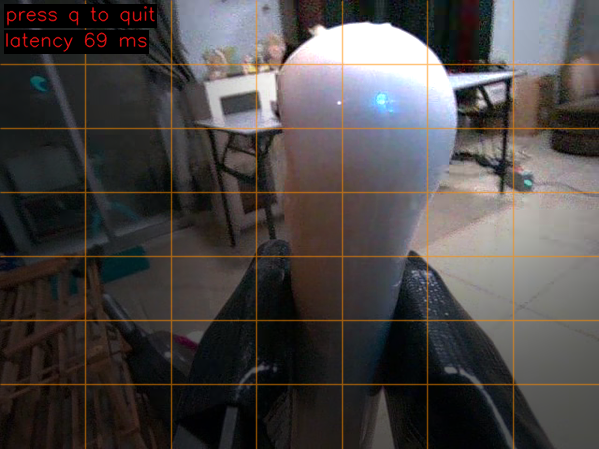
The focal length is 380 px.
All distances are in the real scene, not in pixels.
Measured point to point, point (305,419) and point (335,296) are 38 mm apart.
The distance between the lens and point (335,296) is 62 mm.
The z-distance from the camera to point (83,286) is 912 mm.
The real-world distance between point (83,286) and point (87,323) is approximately 198 mm.
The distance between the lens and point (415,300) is 69 mm.
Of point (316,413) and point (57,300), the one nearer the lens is point (316,413).
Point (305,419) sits 84 mm from the camera.
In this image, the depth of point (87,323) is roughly 748 mm.
